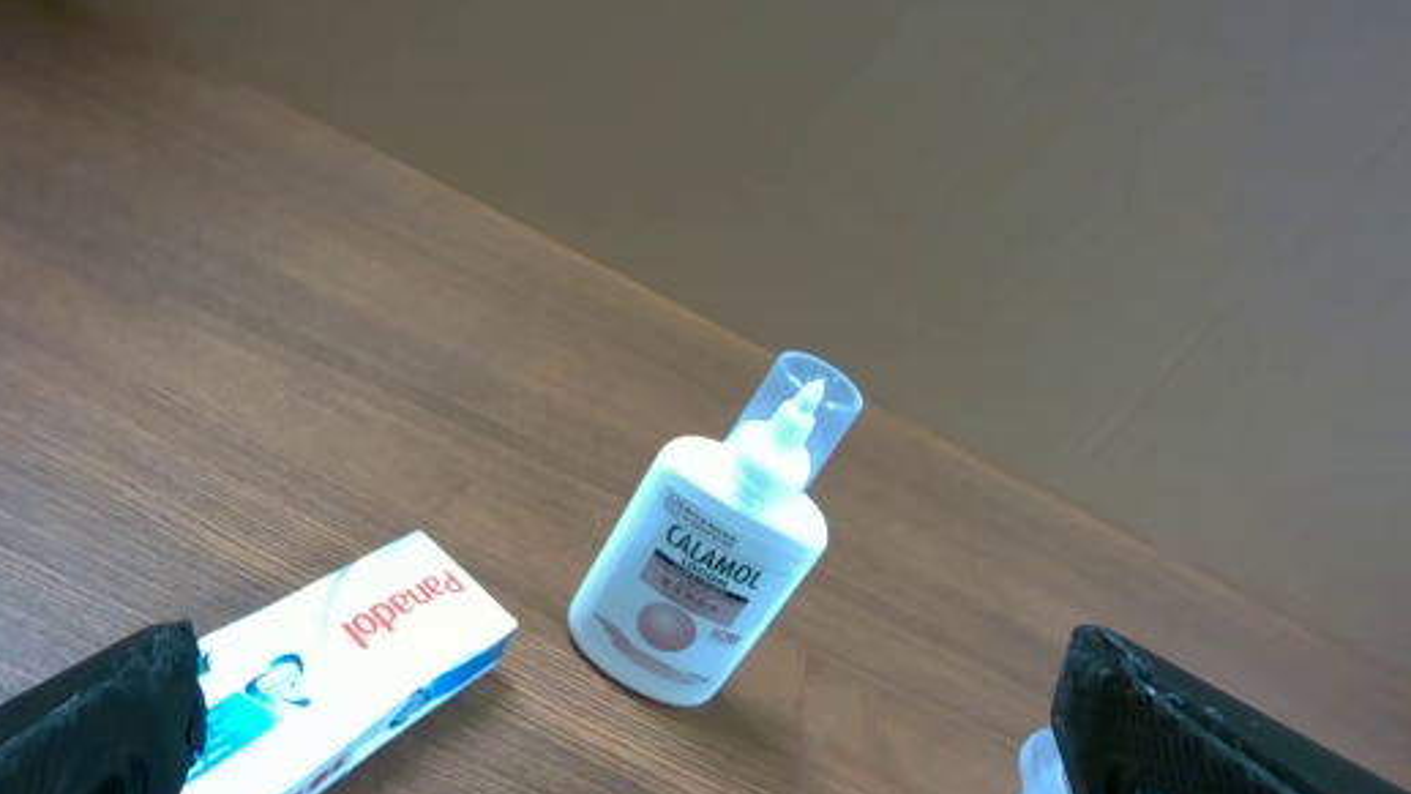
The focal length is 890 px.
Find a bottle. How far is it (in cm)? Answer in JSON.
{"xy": [716, 544], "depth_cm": 28.5}
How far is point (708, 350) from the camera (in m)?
0.59
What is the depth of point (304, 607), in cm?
25.8
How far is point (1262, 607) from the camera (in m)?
0.64
